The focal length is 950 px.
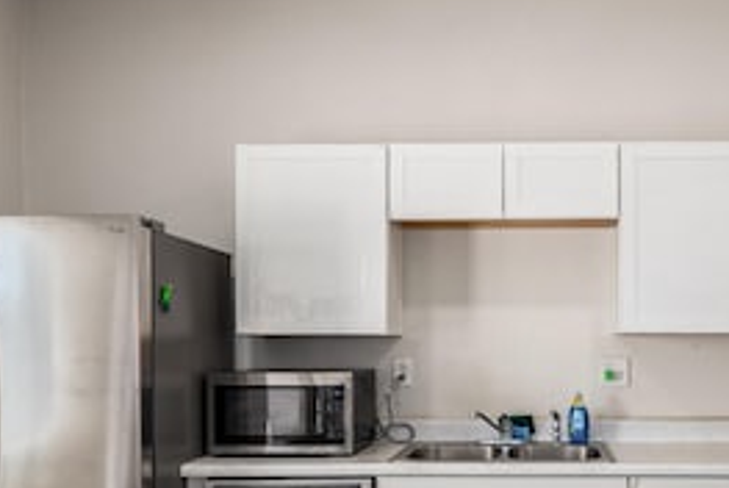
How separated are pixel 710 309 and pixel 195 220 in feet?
7.11

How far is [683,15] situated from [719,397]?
1.59 meters

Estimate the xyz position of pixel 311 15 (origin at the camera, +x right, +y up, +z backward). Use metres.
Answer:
(-0.19, 0.94, -4.19)

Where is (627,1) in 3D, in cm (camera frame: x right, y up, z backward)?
(110, 100, -392)

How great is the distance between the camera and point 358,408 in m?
3.65

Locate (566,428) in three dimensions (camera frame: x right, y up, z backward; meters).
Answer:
(0.82, -0.74, -3.73)

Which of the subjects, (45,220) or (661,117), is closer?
(45,220)

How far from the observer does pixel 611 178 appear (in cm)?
355

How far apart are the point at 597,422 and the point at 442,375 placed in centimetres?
67

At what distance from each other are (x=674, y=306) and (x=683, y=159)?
0.55 meters

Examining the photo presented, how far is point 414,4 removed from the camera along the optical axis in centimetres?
410

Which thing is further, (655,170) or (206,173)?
(206,173)

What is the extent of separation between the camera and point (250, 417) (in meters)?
3.58

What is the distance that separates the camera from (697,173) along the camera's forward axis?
347 centimetres

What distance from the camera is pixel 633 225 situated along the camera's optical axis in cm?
351

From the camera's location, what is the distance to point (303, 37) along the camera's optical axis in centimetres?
419

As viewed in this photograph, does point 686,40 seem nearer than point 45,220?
No

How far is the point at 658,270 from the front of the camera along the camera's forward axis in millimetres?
3476

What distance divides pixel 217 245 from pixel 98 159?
612 mm

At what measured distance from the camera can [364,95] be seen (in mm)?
4114

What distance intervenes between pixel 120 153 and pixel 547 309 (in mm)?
1912
